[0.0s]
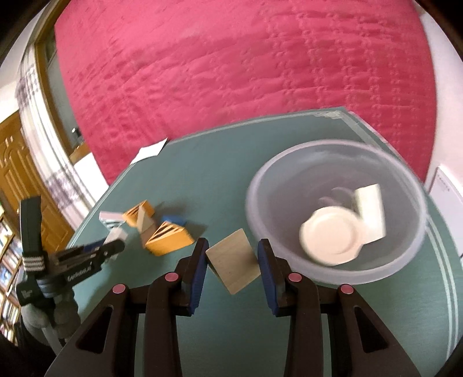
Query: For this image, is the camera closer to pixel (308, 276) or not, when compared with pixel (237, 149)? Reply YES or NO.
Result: YES
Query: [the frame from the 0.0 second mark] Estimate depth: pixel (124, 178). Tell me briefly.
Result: Looks like 20.1 inches.
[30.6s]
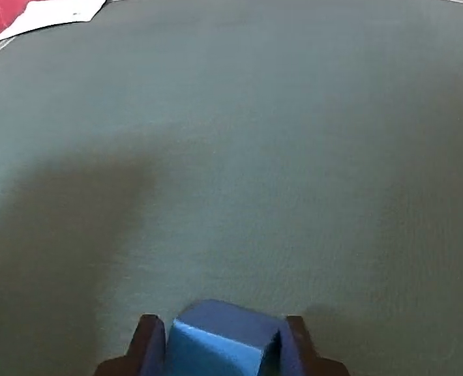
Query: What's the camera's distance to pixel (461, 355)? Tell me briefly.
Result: 4.4 inches from the camera.
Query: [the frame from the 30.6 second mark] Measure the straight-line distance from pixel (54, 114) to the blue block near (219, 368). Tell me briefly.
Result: It's about 8.5 inches.
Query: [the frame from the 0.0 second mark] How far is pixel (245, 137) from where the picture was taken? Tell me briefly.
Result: About 17.0 inches.
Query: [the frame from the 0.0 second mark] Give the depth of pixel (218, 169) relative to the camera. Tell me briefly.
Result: Its depth is about 13.8 inches.
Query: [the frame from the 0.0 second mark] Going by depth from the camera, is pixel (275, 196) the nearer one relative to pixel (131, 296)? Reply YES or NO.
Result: NO
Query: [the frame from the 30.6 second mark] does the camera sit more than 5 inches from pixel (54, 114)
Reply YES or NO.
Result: YES
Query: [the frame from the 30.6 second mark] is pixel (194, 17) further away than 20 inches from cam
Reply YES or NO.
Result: NO
